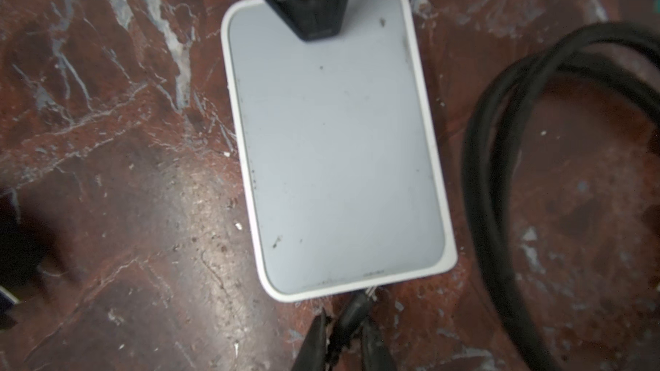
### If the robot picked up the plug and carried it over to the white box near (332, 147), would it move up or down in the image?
up

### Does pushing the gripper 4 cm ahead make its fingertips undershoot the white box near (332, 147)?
no

